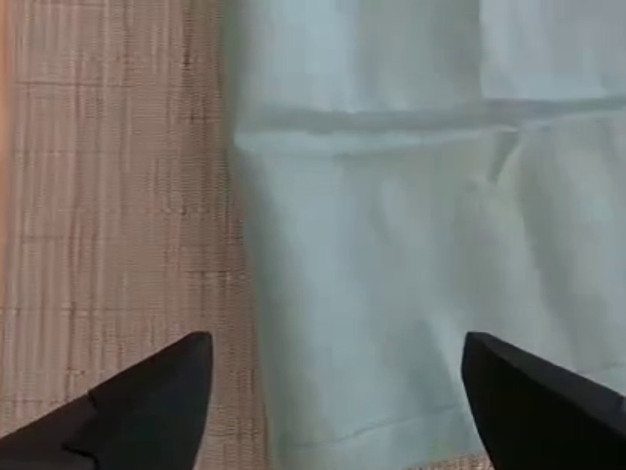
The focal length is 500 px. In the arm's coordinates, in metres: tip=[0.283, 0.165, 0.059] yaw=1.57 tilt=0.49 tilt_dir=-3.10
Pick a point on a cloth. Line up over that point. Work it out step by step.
Cloth: at (516, 178)
Spot straight below the gripper: (343, 355)
Error right in the image ~ 0.065 m
Error up in the image ~ 0.065 m
Image right, in the arm's axes = (cos(yaw), sin(yaw)) = (cos(1.57), sin(1.57)) = (0.001, 1.000)
Image up, in the arm's axes = (-sin(yaw), cos(yaw)) = (-1.000, 0.001)
Move = error right * image right + error up * image up = 0.065 * (0.001, 1.000) + 0.065 * (-1.000, 0.001) = (-0.065, 0.065) m
Target = tip + move = (0.283, 0.165) + (-0.065, 0.065) = (0.218, 0.230) m
Length of the move = sqrt((-0.065)**2 + 0.065**2) = 0.092 m
Lined up before moving (within 0.02 m)? 0.092 >= 0.02, so no
